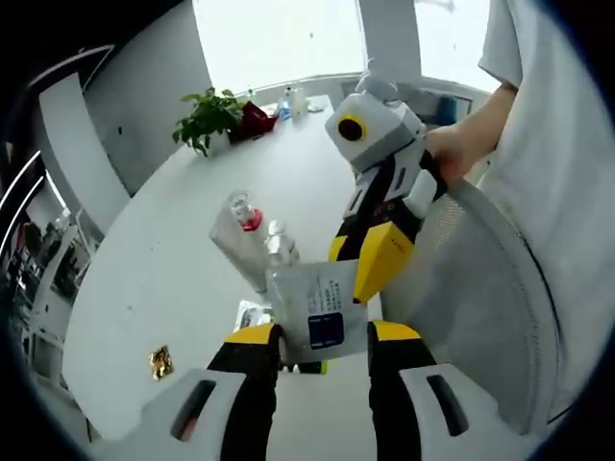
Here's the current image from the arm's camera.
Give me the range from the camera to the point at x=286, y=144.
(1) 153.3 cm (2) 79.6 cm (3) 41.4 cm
(2) 79.6 cm
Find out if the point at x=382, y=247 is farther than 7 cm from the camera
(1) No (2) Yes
(2) Yes
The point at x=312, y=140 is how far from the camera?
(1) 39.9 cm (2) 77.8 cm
(2) 77.8 cm
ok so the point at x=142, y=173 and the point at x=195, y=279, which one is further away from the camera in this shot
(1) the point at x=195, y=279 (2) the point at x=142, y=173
(2) the point at x=142, y=173
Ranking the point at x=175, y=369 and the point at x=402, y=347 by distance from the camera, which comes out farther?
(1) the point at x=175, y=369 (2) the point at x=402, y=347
(1) the point at x=175, y=369
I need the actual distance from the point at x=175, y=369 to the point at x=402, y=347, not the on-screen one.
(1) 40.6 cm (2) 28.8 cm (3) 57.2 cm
(1) 40.6 cm
